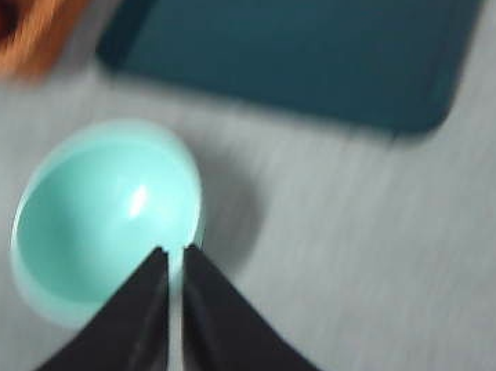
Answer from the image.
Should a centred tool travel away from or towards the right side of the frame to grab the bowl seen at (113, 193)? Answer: away from
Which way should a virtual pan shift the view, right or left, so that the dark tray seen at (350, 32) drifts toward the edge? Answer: left
